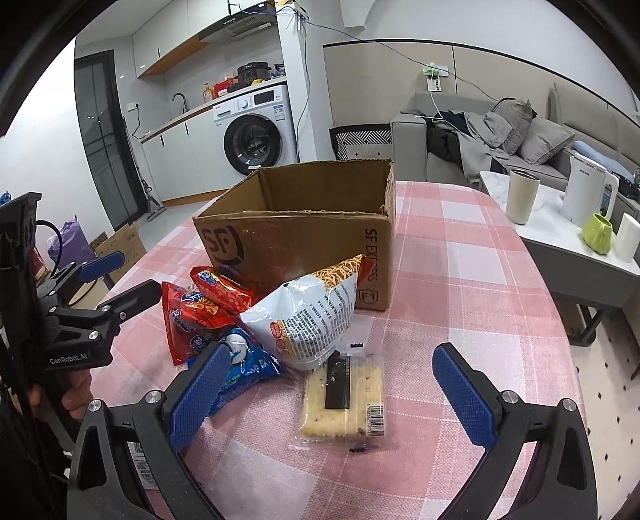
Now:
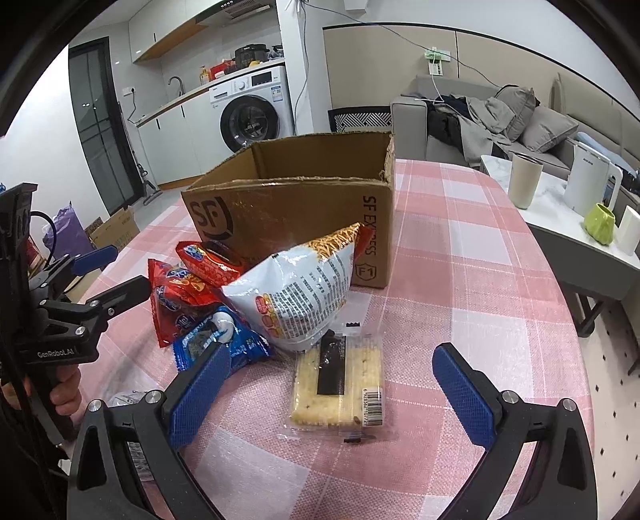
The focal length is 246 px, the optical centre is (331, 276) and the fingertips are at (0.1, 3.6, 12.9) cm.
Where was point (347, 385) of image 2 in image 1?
[352, 400]
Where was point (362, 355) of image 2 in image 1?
[365, 373]
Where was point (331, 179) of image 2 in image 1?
[336, 212]
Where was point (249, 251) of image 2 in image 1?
[258, 276]
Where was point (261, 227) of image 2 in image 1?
[271, 254]
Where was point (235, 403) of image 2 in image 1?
[248, 417]
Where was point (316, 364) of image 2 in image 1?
[323, 382]
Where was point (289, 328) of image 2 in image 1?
[300, 350]
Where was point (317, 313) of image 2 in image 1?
[325, 337]
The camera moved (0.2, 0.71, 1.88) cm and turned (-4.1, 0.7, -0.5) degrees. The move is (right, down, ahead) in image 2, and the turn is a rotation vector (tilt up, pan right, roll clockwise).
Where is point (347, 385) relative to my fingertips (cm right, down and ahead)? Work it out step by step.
Match in image 1: (352, 400)
Lens distortion: small
With the camera's turn undone = (352, 400) rotated by (4.1, -0.7, 0.5) degrees = (347, 379)
Disparity in y = 379 - 385 = -6 px, too small to triangulate
Depth by eye: about 16.0 cm
Right of the camera: about 1.1 cm
Down from the camera: about 7.5 cm
Offset = (right, down, depth) - fingertips = (1.1, 7.5, 16.0) - (0.1, 3.6, 12.9) = (1.0, 3.9, 3.1) cm
Between the fingers? no
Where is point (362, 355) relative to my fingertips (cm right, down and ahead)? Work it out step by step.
Match in image 1: (365, 373)
Lens distortion: small
With the camera's turn undone = (365, 373) rotated by (4.1, -0.7, 0.5) degrees = (360, 353)
Disparity in x = 360 - 362 = -2 px, too small to triangulate
Depth by eye: about 17.5 cm
Right of the camera: about 2.3 cm
Down from the camera: about 5.8 cm
Offset = (right, down, depth) - fingertips = (2.3, 5.8, 17.5) - (0.1, 3.6, 12.9) = (2.2, 2.2, 4.6) cm
Between the fingers? no
